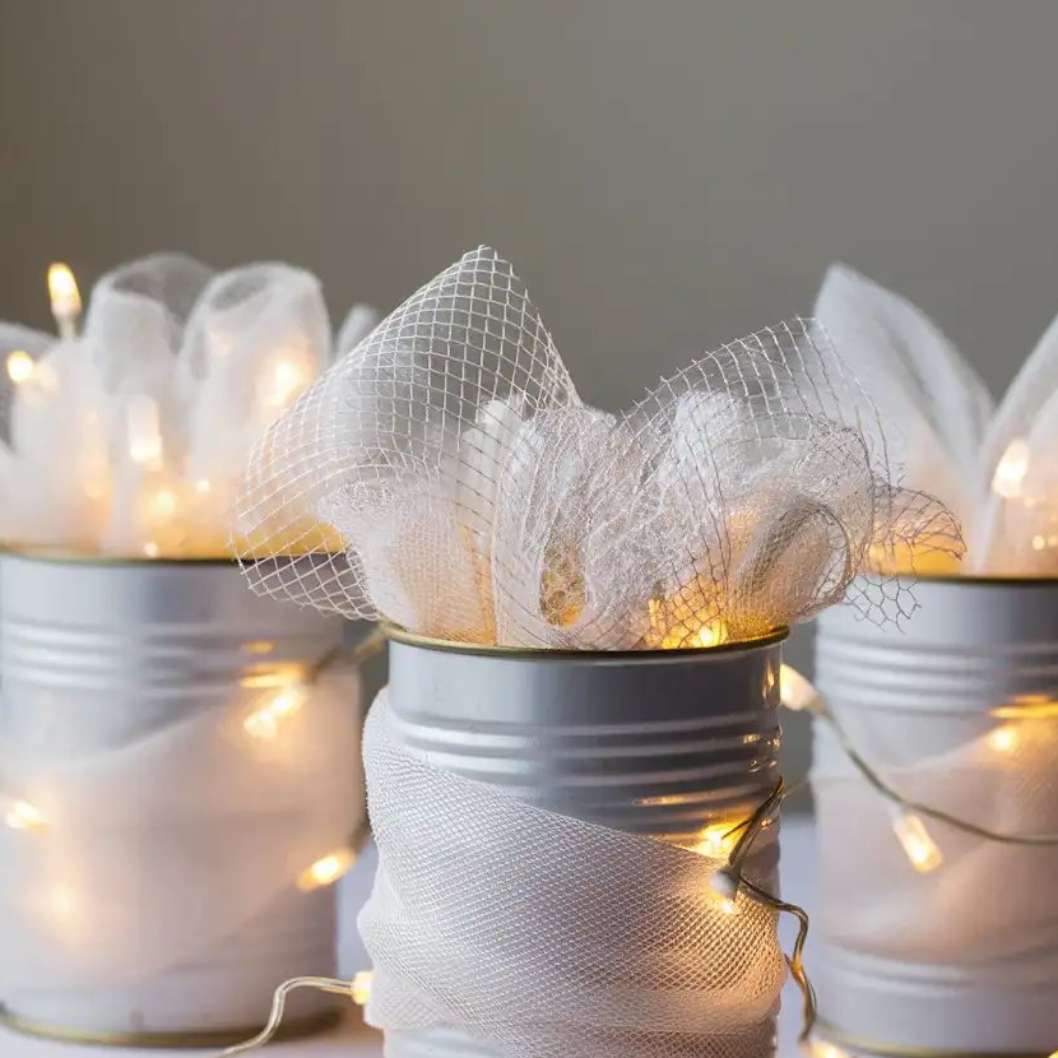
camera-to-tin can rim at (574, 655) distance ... 25.5 inches
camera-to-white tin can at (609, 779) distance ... 25.7 inches
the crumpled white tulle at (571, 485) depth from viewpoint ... 25.8 inches
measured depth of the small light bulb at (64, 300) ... 31.4 inches
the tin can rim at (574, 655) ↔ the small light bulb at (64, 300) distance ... 8.2 inches
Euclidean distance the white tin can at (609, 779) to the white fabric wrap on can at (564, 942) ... 1.3 inches
